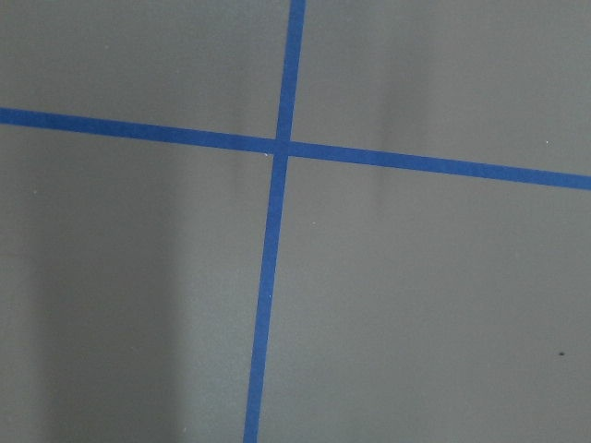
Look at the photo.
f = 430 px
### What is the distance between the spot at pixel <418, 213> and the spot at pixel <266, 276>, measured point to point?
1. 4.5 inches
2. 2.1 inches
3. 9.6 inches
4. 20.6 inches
1

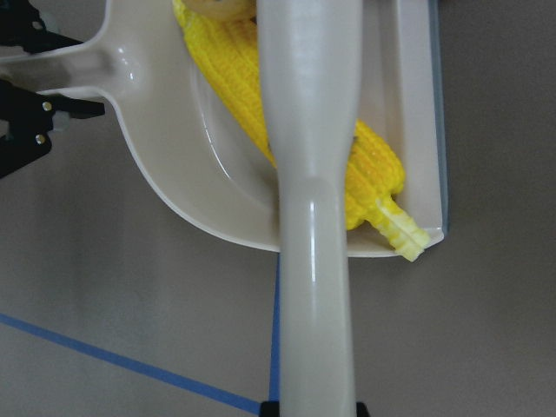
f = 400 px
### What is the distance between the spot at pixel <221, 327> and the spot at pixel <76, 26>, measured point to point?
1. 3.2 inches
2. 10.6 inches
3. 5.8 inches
2

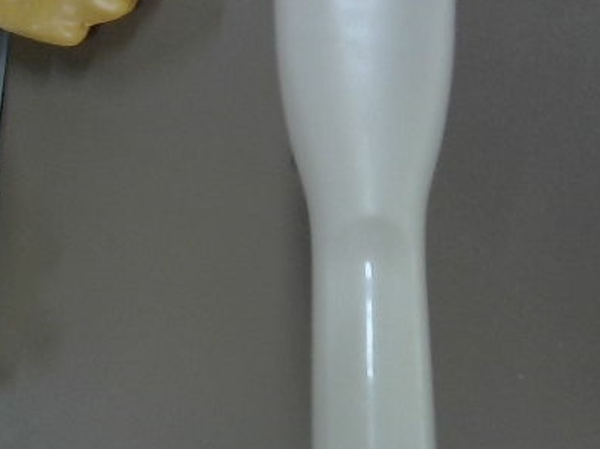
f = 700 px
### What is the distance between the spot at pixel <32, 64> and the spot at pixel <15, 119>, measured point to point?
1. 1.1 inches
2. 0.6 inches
1

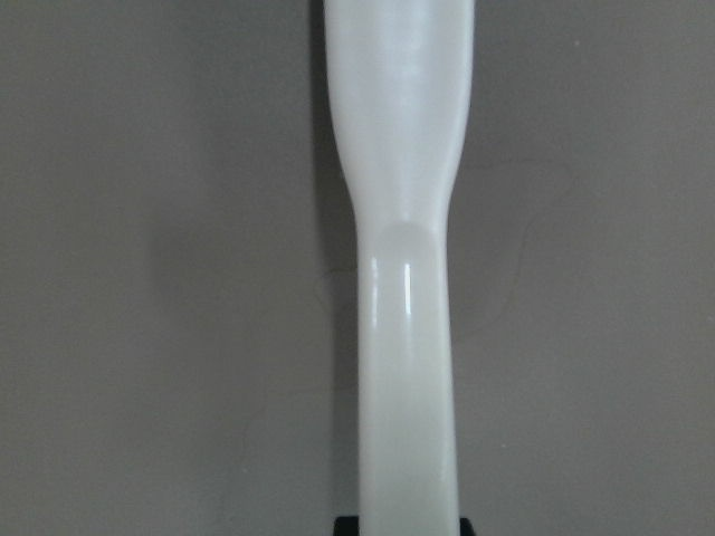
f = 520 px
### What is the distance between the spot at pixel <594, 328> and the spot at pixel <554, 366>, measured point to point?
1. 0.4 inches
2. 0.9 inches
2

